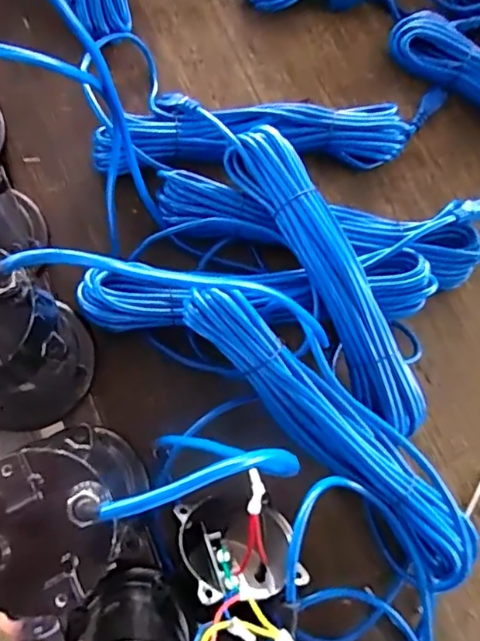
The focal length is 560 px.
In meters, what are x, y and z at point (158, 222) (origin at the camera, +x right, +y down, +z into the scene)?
(-0.086, -0.104, 0.578)

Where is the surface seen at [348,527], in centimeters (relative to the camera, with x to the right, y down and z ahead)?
(10.4, 19.9, 55.8)

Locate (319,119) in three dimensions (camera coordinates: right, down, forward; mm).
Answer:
(89, -226, 619)

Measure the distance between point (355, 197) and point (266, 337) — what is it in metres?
0.247

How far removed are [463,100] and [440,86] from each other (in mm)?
35

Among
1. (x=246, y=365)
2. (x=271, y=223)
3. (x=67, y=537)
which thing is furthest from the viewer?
(x=271, y=223)

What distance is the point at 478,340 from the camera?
0.637 metres

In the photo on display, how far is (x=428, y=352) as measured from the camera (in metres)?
0.629

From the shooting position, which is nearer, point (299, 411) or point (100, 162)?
point (299, 411)

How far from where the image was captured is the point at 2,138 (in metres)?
0.570

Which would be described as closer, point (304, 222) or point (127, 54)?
point (304, 222)

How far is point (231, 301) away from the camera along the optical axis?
0.504m

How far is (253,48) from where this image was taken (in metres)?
0.690

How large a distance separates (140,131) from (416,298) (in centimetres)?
33.5

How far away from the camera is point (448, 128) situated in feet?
2.269

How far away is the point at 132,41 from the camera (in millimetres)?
624

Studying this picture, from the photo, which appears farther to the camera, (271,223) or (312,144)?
(312,144)

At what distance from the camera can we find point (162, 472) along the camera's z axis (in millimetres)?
516

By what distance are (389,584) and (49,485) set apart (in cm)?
39.0

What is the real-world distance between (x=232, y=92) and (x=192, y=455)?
0.426 m

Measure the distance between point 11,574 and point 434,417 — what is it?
1.492ft

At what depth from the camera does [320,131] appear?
0.624 metres

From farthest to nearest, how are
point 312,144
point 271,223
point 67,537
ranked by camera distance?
point 312,144 → point 271,223 → point 67,537
